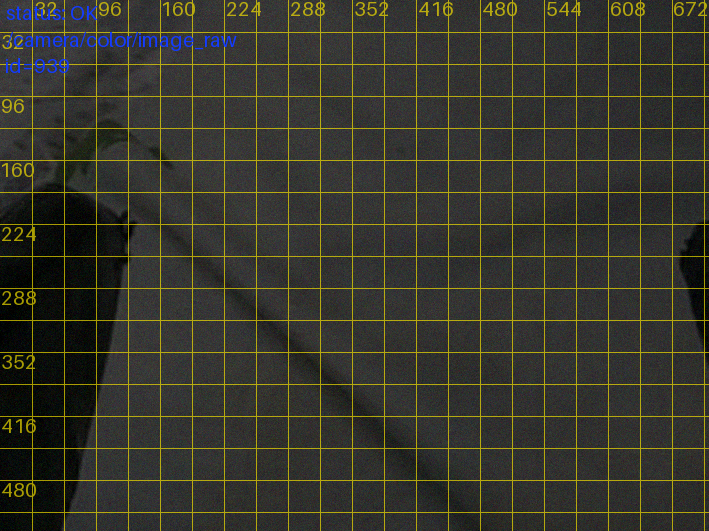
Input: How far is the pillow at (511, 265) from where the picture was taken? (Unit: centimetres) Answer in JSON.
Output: {"result_cm": 19.0}
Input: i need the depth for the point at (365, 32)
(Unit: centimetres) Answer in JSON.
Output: {"result_cm": 27.8}
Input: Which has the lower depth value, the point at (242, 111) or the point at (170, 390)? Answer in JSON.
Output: {"result": "point at (170, 390)"}
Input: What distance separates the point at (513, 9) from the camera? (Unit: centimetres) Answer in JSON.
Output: {"result_cm": 28.2}
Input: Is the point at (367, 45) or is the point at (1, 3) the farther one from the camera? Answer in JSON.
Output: {"result": "point at (1, 3)"}
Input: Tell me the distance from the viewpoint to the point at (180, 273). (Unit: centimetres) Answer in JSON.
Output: {"result_cm": 20.8}
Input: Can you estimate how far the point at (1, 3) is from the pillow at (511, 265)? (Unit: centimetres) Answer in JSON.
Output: {"result_cm": 57.2}
